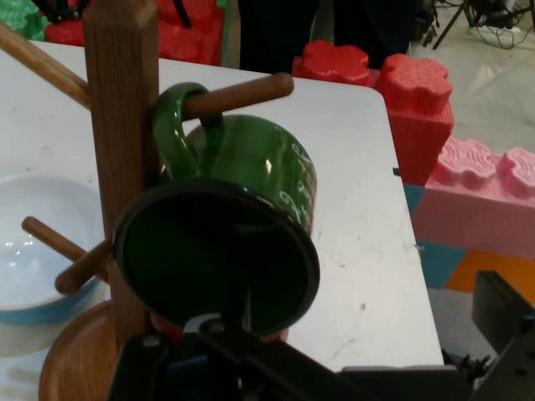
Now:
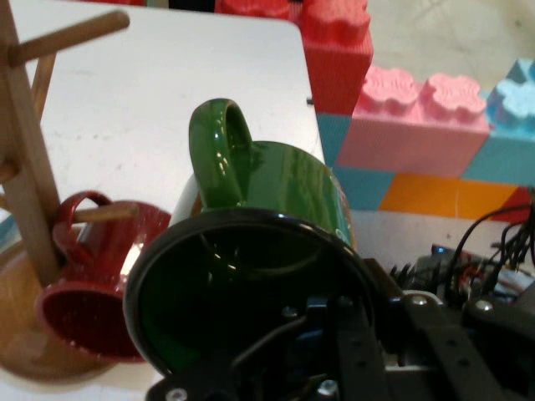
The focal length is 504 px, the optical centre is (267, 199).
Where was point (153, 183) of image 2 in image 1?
hidden
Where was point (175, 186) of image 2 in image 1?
hidden
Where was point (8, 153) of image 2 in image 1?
hidden
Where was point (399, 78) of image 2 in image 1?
[475, 149]
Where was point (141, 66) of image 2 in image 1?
hidden
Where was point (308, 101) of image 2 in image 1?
[395, 172]
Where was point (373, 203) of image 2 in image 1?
[439, 278]
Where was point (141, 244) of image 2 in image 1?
hidden
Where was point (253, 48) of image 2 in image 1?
[336, 113]
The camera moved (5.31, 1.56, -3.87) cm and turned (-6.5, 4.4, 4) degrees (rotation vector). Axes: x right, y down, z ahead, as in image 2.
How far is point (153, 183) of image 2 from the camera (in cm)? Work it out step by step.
Same point in image 1: hidden, so can't triangulate
Depth ≈ 56.8 cm
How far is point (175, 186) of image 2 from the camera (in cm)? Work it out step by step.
Same point in image 1: hidden, so can't triangulate
Depth ≈ 56.9 cm
